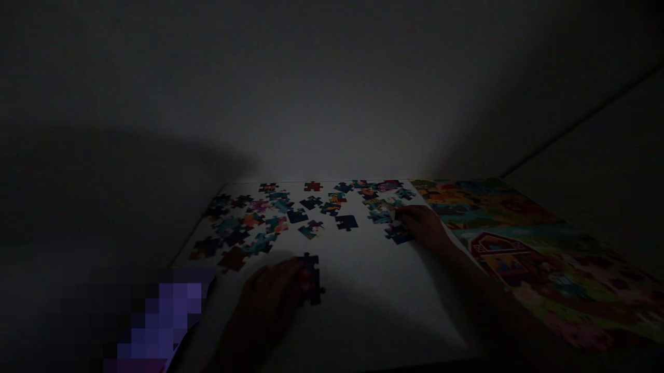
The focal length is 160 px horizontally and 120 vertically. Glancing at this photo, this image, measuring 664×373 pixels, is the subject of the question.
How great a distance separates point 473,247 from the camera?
34.1 cm

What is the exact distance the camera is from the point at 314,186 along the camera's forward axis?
485 mm

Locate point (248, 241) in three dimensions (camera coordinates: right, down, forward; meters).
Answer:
(-0.168, 0.151, 0.337)

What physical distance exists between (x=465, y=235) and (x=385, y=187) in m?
0.24

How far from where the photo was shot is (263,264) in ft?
0.97

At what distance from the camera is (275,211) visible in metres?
0.40

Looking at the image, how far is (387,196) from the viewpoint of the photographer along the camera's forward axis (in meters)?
0.46

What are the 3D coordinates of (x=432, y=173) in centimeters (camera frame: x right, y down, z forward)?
(34.3, -6.1, 53.7)

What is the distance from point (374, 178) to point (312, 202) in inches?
8.97

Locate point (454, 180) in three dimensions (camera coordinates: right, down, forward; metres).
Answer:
(0.418, -0.032, 0.539)

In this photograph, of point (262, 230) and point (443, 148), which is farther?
point (443, 148)

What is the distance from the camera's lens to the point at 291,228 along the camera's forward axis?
0.36 meters

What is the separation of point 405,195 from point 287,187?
347 millimetres

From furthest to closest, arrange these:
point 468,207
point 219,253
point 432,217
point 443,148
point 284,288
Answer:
point 443,148 > point 468,207 > point 432,217 > point 219,253 > point 284,288

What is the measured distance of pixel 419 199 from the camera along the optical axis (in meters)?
0.46

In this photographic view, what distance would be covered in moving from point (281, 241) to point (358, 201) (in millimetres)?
229

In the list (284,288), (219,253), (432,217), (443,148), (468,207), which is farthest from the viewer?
(443,148)

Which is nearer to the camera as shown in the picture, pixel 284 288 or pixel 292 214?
pixel 284 288

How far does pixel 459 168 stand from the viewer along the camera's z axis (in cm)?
54.0

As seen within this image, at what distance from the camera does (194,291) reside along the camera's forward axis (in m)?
0.28

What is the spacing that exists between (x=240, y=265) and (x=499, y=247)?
52.7 centimetres

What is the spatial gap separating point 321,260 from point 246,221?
20.7cm

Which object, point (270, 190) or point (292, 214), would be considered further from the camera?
point (270, 190)
